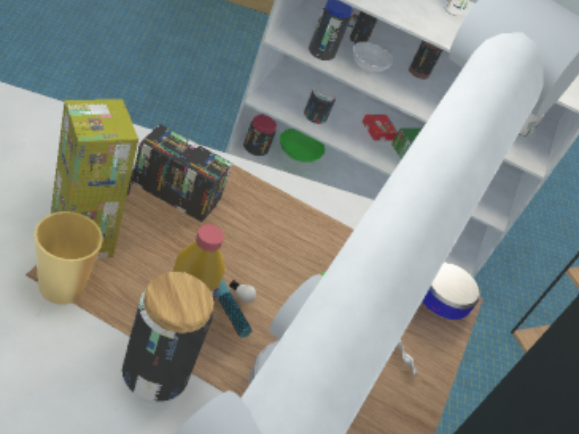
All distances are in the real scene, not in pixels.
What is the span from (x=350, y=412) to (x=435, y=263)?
0.433 feet

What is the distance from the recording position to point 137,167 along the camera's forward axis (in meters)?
1.126

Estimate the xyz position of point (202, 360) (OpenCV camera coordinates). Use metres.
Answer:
(-0.108, 0.178, 0.967)

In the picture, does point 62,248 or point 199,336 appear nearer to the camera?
point 199,336

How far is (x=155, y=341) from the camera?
2.702ft

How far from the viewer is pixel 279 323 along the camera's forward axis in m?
0.869

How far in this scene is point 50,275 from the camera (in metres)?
0.914

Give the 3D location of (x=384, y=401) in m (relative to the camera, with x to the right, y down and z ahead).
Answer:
(0.120, 0.236, 1.009)

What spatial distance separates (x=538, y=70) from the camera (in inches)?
26.94

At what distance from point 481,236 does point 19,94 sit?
166.3cm

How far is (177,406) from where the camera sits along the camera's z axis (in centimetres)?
91.0

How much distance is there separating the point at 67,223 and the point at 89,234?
3.0cm

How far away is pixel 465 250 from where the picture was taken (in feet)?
7.983

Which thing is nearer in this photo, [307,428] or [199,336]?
[307,428]

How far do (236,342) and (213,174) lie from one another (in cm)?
24.3

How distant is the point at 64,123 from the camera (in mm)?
921

